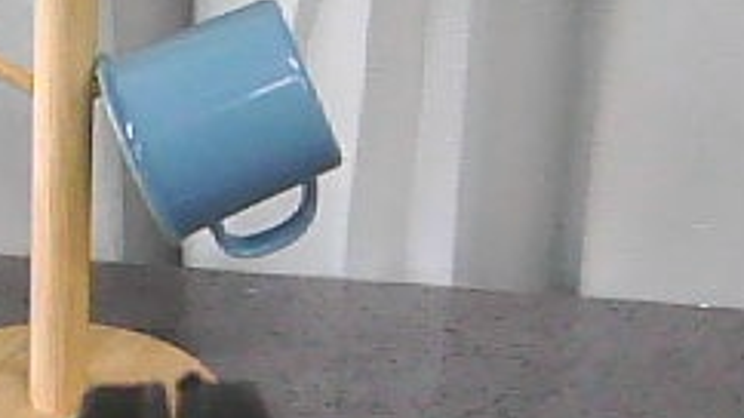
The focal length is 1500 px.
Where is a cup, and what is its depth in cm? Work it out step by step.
Position in the image: (213, 109)
Edge pixels: (134, 175), (317, 103)
Size in pixels = sqrt((317 - 134)^2 + (175 - 103)^2) = 197 px
Physical size: about 6.6 cm
Depth = focal length * physical size / size in pixels = 1500 * 6.6 / 197 = 50.3 cm
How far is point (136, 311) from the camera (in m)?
0.66
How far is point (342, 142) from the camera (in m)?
0.67
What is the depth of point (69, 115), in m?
0.52
